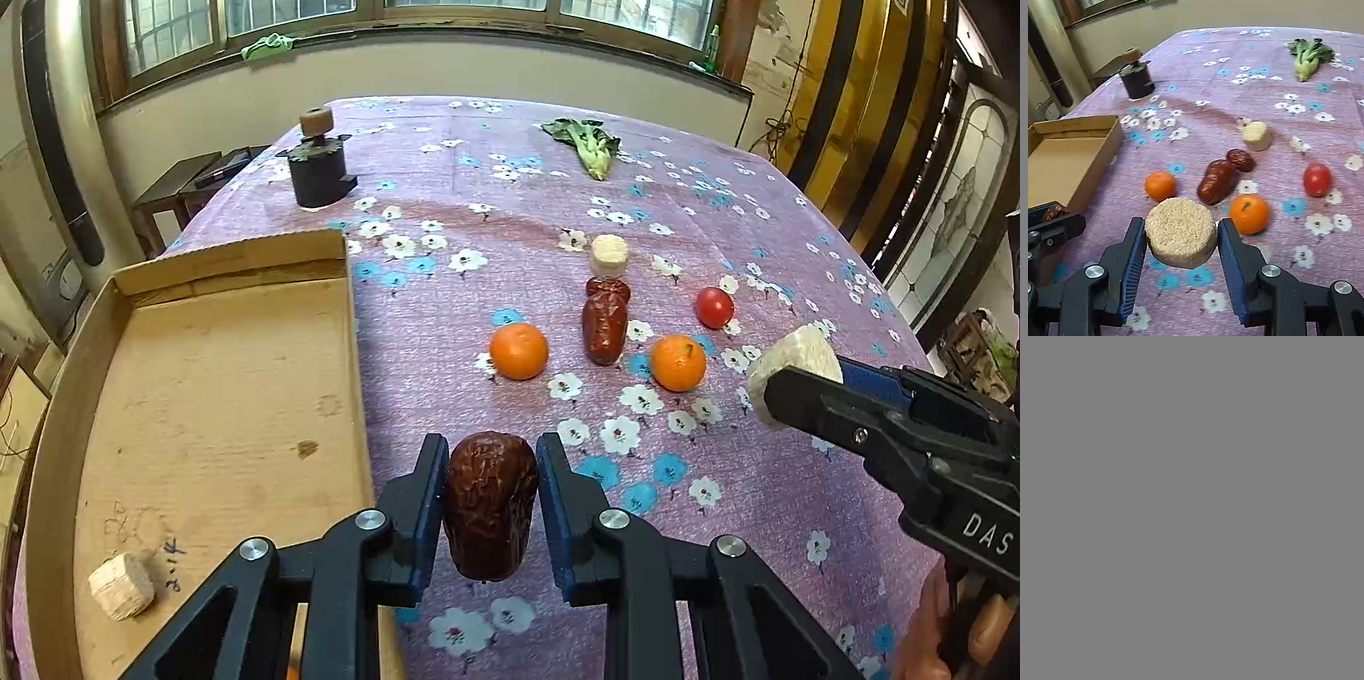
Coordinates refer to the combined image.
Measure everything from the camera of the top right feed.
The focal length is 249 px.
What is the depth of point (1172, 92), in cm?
44.2
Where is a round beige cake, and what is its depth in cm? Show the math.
Location: (1181, 239)
Endpoints: (1145, 232), (1217, 232)
Span in pixels = 1217 − 1145 = 72 px
Physical span ≈ 3.2 cm
Depth = focal length × physical span / span in pixels = 249 × 3.2 / 72 = 11.1 cm
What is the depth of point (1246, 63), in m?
0.461
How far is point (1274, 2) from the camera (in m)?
1.022
